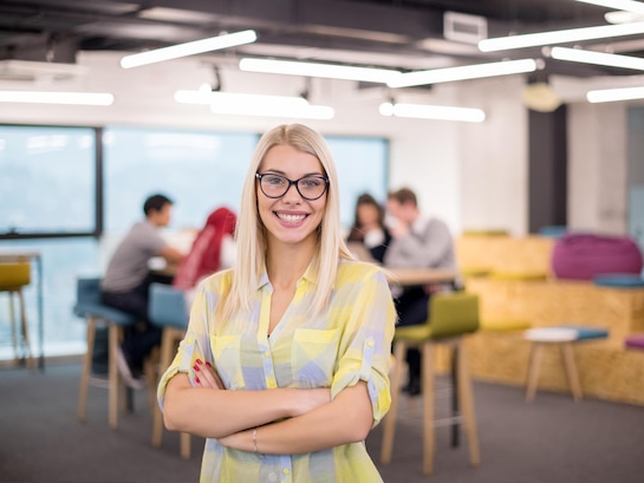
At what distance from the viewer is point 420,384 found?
261 inches

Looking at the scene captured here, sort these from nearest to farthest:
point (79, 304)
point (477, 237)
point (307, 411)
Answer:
1. point (307, 411)
2. point (79, 304)
3. point (477, 237)

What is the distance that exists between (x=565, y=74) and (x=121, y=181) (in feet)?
15.7

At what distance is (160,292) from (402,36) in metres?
4.24

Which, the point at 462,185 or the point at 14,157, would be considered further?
the point at 462,185

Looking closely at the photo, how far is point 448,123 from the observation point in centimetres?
1188

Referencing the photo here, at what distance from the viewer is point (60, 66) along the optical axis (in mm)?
7950

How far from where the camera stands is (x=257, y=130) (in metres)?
10.7

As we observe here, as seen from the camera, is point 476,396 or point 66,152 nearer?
point 476,396

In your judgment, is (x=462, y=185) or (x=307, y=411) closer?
(x=307, y=411)

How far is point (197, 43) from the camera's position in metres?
6.32

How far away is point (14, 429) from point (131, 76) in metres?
4.41

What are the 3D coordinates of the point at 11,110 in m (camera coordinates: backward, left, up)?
(-8.92, 2.87, 1.21)

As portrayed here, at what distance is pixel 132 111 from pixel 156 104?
26 centimetres

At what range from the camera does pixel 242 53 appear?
31.9ft

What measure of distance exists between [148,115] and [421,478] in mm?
5853

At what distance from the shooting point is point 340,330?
5.96 ft

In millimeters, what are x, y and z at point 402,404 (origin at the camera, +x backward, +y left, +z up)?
(-6895, -576, -1169)

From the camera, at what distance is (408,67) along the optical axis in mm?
10598

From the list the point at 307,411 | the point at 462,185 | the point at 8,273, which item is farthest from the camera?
the point at 462,185

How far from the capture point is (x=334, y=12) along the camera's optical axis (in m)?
8.41

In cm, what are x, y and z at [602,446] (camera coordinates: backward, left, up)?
(-564, -165, -121)

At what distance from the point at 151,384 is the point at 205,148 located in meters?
4.50
